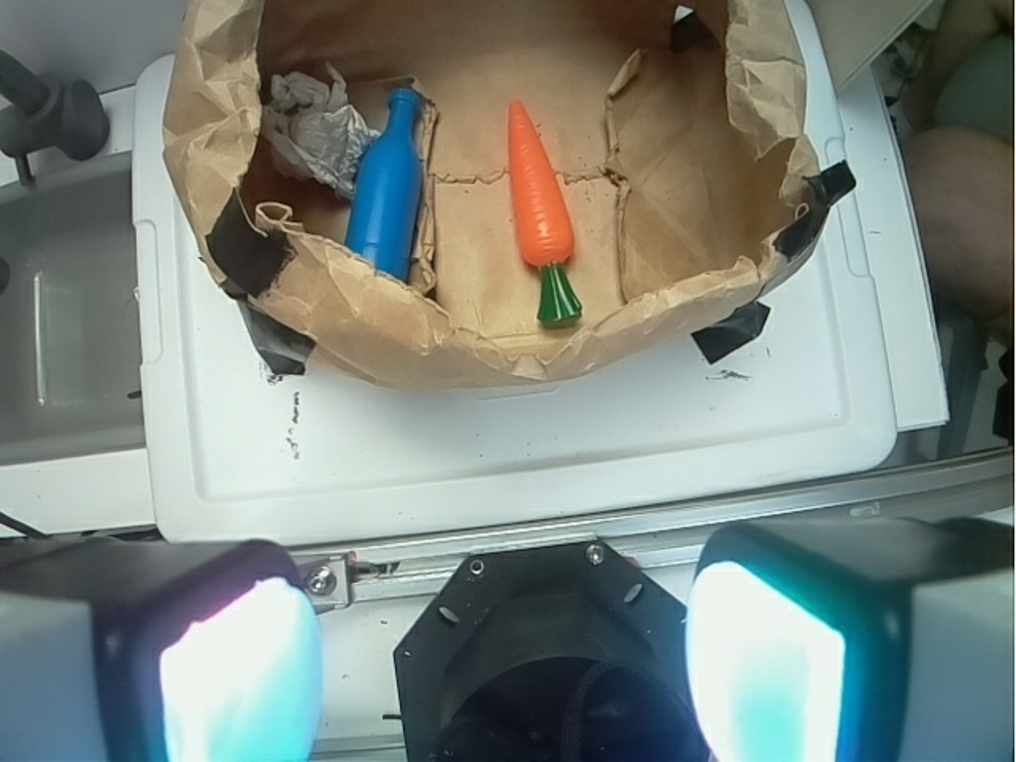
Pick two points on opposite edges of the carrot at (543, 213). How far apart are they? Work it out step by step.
True size ≈ 2.9 cm
Edges: (515, 221), (567, 208)
Apparent size = √((567 - 515)² + (221 - 208)²) = 54 px
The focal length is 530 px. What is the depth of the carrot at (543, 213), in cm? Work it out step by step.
Depth = focal length × true size / apparent size = 530 × 2.9 / 54 = 28.5 cm
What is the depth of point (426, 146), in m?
0.29
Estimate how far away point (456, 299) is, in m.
0.29
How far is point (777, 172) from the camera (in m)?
0.20
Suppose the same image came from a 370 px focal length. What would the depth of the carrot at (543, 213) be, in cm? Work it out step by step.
Depth = focal length × true size / apparent size = 370 × 2.9 / 54 = 19.9 cm
